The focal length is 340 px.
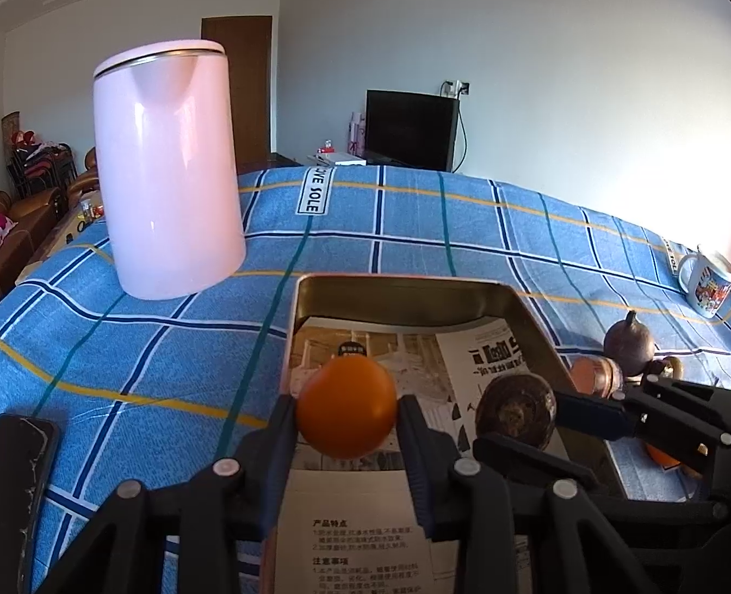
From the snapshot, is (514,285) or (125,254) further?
(514,285)

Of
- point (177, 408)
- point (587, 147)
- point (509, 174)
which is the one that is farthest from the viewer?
point (509, 174)

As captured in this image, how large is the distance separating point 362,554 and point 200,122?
0.29 m

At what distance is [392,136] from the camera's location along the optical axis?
1811 millimetres

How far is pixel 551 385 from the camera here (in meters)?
0.17

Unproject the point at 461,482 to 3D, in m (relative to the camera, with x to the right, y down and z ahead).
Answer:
(0.024, 0.044, 0.068)

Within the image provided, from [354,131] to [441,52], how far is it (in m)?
0.91

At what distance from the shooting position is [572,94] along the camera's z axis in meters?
0.99

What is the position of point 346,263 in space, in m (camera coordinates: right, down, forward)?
(-0.018, -0.033, 0.318)

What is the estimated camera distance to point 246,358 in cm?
20.3

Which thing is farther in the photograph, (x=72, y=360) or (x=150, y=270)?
(x=150, y=270)

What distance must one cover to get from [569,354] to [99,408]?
13.57 inches

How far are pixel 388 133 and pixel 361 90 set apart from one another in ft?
2.35

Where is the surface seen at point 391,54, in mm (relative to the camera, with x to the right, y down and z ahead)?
(199, -1636, 1801)

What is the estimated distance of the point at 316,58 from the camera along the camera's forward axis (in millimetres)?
2578

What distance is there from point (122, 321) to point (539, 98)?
161.7 cm

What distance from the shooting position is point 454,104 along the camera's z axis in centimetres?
136.1

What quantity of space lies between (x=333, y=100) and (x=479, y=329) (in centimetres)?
294.2

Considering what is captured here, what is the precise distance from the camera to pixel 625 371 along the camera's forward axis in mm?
205

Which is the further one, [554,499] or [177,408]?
[177,408]

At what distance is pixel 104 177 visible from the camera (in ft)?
0.64

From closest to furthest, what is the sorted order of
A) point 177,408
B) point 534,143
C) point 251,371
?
point 177,408 → point 251,371 → point 534,143

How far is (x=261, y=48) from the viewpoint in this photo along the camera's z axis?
3170 millimetres
